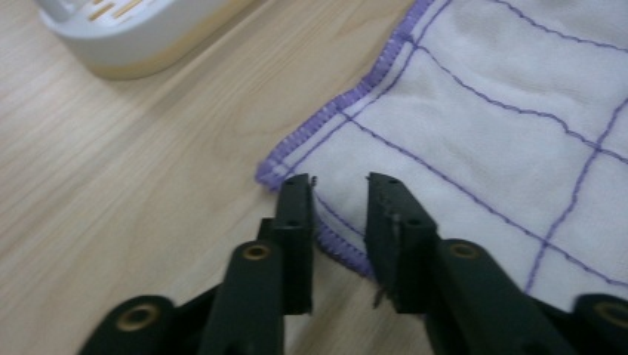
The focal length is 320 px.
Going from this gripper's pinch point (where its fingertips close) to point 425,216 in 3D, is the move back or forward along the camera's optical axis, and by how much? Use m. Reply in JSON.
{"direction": "back", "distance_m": 0.041}

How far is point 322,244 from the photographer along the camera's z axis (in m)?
0.106

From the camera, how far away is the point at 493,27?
14.6 cm

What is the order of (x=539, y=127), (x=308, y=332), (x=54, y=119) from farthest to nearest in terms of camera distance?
(x=54, y=119), (x=539, y=127), (x=308, y=332)

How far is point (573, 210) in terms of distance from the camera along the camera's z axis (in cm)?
10.6

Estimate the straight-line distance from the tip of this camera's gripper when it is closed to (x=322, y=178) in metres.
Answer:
0.012

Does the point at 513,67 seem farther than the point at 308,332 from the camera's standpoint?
Yes

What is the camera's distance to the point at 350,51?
0.147 m

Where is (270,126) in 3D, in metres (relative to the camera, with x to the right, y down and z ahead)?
(-0.017, -0.021, 0.132)

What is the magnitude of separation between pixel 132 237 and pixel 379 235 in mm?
89

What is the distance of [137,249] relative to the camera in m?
0.113

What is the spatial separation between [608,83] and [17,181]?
242 mm

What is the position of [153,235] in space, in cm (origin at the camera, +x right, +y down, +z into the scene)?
(-5.7, 2.1, 11.5)

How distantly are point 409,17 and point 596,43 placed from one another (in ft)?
0.261

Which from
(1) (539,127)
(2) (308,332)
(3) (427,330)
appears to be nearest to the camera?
(3) (427,330)

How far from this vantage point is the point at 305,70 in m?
0.144

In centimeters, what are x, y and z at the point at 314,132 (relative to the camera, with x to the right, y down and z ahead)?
(0.1, -1.8, 12.8)

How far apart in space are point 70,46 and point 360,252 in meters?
0.149

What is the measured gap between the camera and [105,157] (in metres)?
0.132

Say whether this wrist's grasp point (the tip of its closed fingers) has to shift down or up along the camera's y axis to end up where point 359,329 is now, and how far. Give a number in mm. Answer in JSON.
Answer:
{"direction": "down", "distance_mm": 40}

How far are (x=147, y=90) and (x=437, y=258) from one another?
14.2 centimetres

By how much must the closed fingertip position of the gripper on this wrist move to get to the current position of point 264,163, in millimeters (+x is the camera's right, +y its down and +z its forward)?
(-29, -12, 12)

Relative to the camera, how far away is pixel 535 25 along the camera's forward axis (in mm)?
145

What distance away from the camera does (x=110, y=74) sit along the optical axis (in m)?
0.148

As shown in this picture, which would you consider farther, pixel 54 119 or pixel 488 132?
pixel 54 119

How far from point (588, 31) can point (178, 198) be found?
0.188m

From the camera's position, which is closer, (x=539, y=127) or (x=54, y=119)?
(x=539, y=127)
